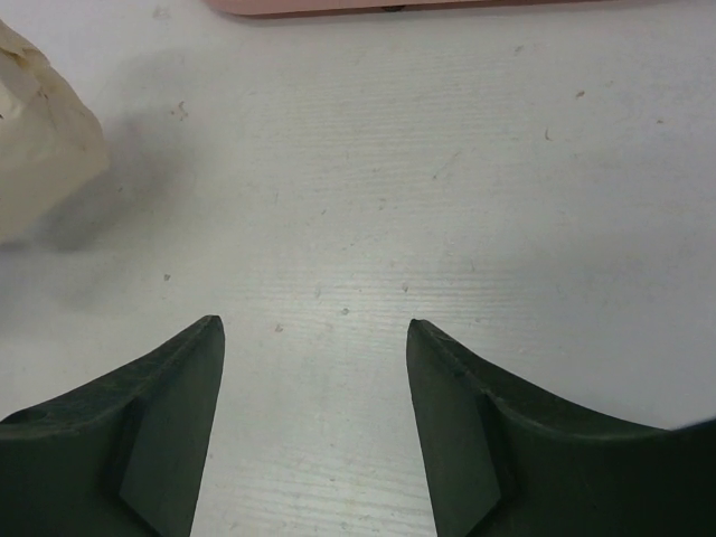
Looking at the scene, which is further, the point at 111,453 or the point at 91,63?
the point at 91,63

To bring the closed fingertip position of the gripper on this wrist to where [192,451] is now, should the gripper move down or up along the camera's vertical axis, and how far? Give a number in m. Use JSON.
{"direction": "down", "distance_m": 0.025}

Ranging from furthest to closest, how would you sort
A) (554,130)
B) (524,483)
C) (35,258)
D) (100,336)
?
(35,258) → (100,336) → (554,130) → (524,483)

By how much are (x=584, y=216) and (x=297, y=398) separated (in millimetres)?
189

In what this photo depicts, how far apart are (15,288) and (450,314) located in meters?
0.336

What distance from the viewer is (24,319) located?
356 millimetres

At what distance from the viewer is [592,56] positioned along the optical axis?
28.2 cm

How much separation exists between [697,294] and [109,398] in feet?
0.865

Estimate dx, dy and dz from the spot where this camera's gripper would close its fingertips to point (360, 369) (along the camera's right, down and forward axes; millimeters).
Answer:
(15, 40, 131)

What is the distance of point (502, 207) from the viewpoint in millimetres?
278

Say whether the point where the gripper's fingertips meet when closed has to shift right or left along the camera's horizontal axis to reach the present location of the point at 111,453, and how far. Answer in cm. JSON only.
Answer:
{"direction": "left", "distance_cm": 2.2}

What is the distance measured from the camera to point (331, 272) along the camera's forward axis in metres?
0.297

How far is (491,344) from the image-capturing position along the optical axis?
0.264m

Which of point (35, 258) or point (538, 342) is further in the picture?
point (35, 258)

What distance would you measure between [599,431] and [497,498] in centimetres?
1.9

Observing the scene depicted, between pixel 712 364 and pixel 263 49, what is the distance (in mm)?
328

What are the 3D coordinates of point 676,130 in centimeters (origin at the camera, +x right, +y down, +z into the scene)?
(16.5, -7.2, 26.2)

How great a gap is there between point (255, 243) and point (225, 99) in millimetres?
115

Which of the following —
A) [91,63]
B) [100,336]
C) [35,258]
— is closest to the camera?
[100,336]

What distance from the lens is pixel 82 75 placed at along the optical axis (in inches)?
15.47

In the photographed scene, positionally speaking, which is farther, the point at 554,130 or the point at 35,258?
the point at 35,258

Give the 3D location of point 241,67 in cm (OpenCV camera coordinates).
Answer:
(-8.6, -14.7, 34.8)

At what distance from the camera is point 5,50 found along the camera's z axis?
0.230 metres

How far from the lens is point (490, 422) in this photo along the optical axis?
0.078 meters

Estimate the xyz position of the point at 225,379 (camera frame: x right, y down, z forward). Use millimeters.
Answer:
(-84, 70, 301)

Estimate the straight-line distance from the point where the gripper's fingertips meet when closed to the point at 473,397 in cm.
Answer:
7.1

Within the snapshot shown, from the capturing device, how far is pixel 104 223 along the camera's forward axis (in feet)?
1.160
